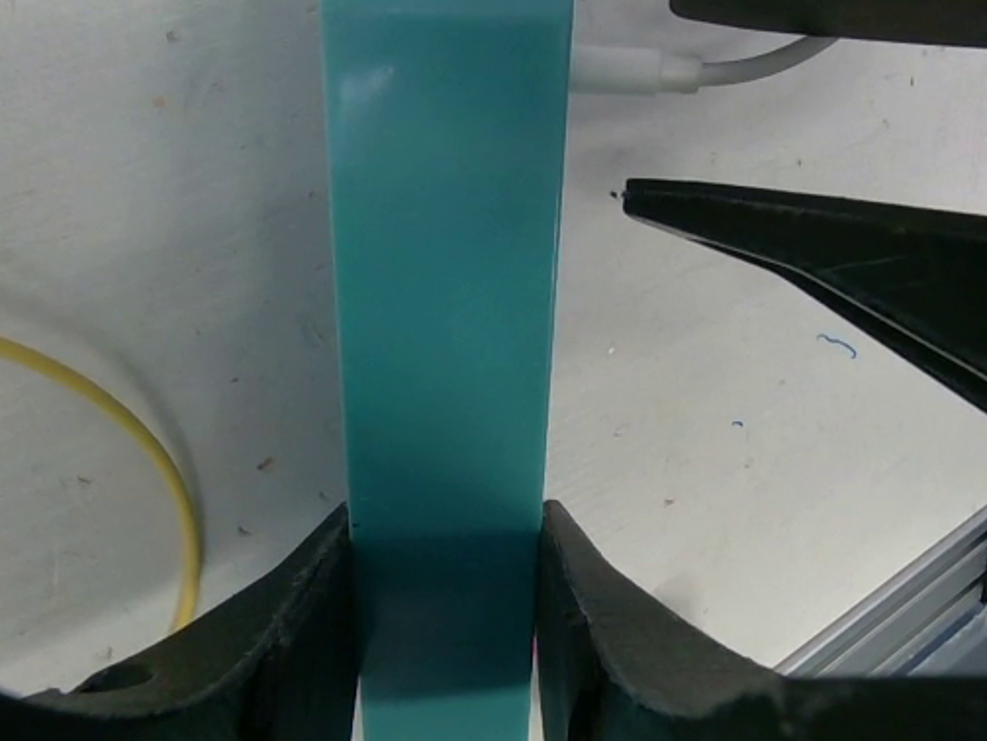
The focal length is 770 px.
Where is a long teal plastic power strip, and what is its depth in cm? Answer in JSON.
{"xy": [447, 40], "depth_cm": 9.2}
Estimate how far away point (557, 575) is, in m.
0.104
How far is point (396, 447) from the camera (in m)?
0.115
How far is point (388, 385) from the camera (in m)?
0.111
